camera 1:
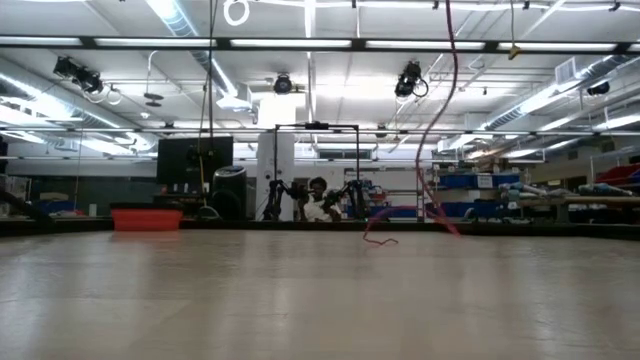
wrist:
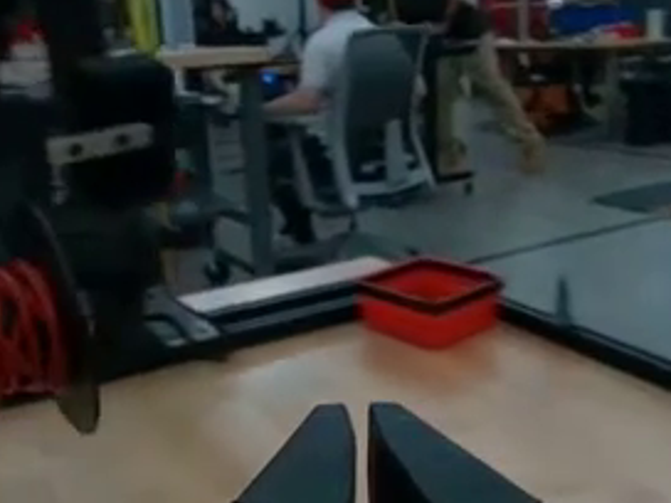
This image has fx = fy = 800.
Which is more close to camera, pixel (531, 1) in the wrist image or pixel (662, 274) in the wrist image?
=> pixel (662, 274) in the wrist image
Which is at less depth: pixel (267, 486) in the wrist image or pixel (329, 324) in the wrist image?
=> pixel (267, 486) in the wrist image
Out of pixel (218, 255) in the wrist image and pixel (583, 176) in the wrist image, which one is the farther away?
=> pixel (583, 176) in the wrist image
